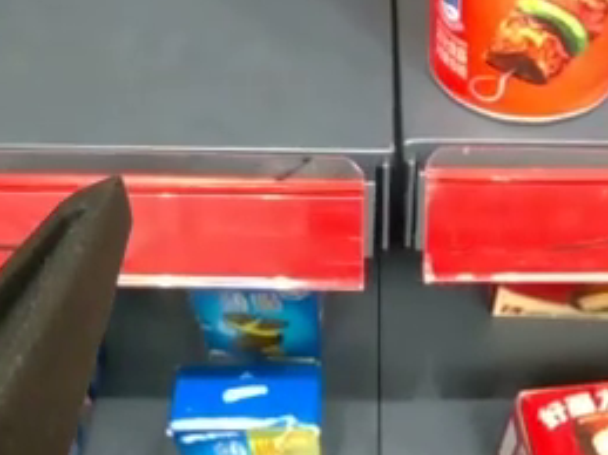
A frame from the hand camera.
sensor-to-surface at (x=271, y=252) distance	252 millimetres
sensor-to-surface at (x=139, y=31) distance	282 millimetres
the surface at (x=353, y=111) z distance from camera	249 millimetres
distant one of the surface at (x=372, y=153), the surface at (x=252, y=348)	The surface at (x=252, y=348)
